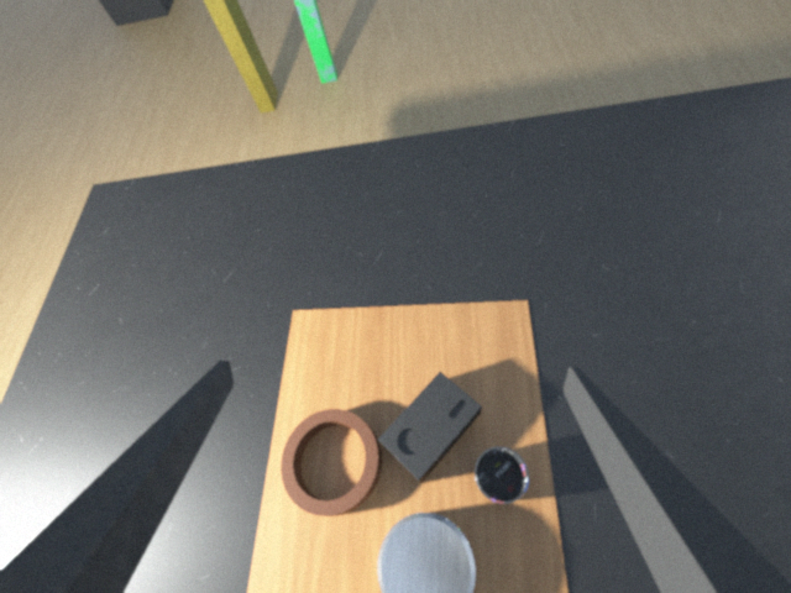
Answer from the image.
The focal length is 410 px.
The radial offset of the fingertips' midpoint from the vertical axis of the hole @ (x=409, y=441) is 0.04 m.
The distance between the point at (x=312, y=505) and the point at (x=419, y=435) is 0.12 m.
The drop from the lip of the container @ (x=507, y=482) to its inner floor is 0.03 m.
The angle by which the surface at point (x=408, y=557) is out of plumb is 90°.
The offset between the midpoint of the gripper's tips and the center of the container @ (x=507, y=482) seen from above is 0.05 m.
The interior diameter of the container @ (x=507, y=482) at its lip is 0.05 m.
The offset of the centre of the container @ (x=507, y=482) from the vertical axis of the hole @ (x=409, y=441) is 0.09 m.
